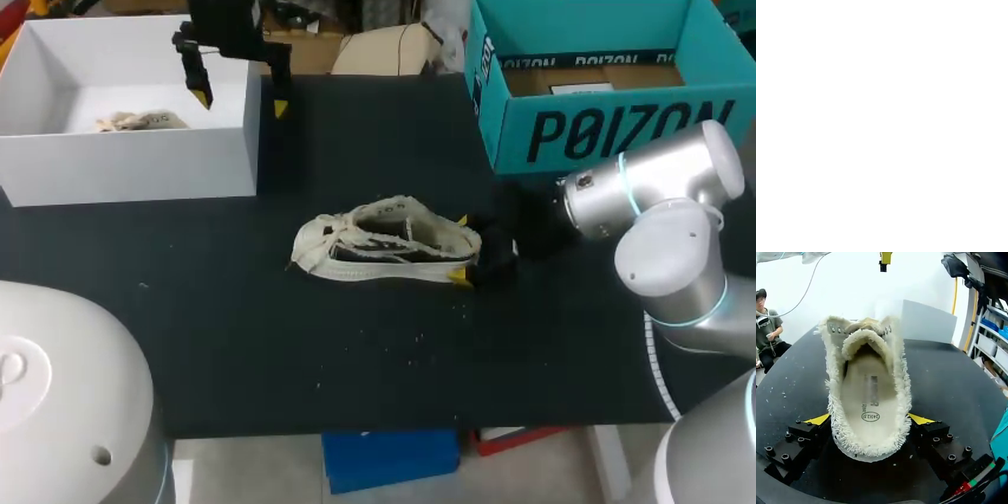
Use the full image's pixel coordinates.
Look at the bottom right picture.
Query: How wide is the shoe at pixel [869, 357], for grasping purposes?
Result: 7.2 cm.
